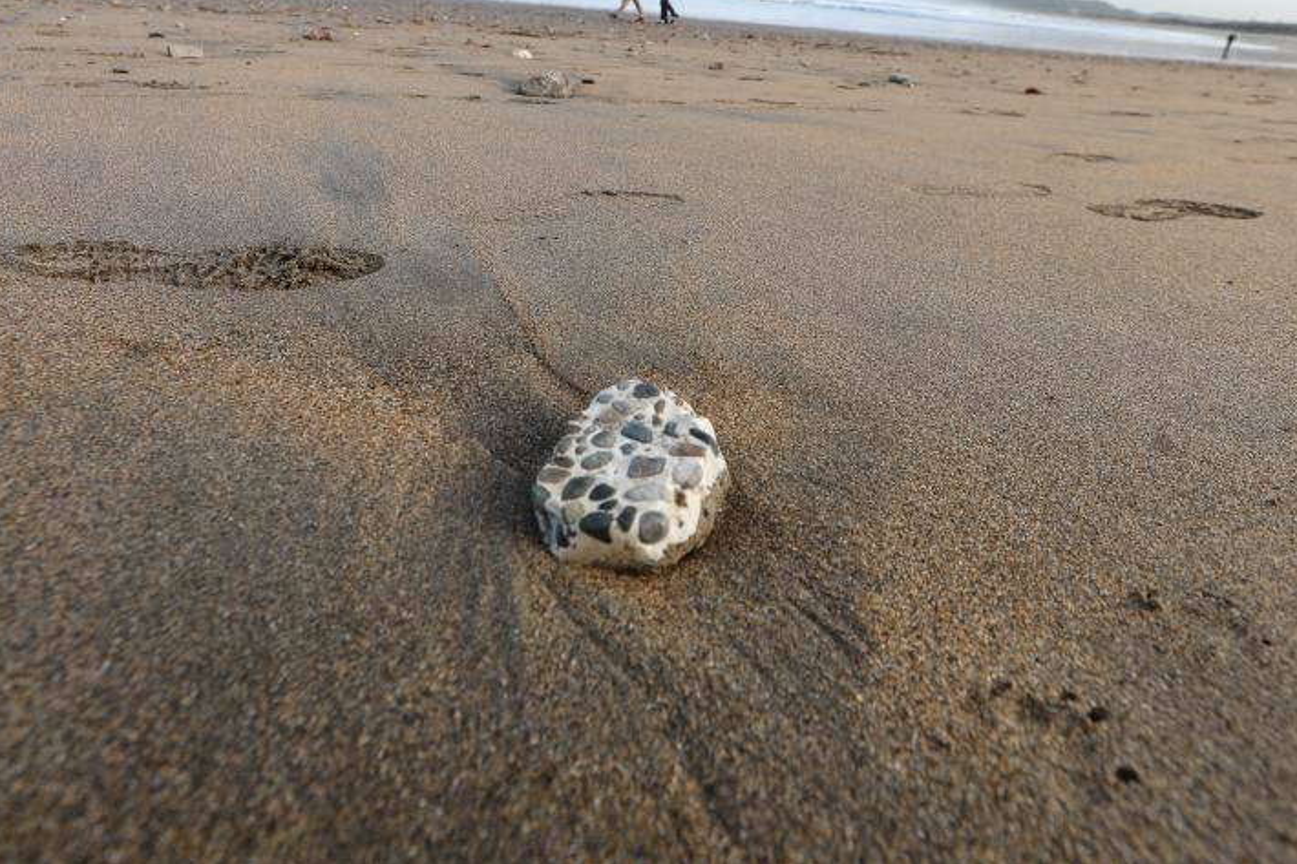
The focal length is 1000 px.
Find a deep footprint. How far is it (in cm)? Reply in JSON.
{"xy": [198, 265], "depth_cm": 74.8}
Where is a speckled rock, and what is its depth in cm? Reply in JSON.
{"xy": [631, 481], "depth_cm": 48.8}
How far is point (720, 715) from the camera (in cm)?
40.9
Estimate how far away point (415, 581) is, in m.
0.458
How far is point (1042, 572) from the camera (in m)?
0.490
